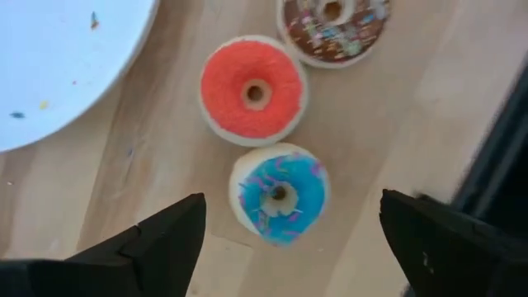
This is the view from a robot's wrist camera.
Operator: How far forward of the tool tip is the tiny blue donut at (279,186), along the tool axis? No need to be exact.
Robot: 16 mm
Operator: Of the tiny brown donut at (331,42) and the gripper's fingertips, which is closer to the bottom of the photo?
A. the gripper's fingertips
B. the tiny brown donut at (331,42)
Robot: A
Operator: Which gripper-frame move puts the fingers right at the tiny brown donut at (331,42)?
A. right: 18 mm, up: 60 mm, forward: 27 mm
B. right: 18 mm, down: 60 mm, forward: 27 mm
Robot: A
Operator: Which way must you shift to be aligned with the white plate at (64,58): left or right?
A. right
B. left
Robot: B
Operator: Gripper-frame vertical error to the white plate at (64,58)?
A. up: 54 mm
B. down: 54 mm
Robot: A
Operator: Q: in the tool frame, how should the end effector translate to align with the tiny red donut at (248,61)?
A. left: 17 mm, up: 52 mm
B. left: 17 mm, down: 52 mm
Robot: A
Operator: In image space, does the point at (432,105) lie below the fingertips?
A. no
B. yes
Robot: A
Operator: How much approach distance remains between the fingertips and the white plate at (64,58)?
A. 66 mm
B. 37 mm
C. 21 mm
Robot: B
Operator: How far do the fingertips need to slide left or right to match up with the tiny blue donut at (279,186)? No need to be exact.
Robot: left: 4 mm
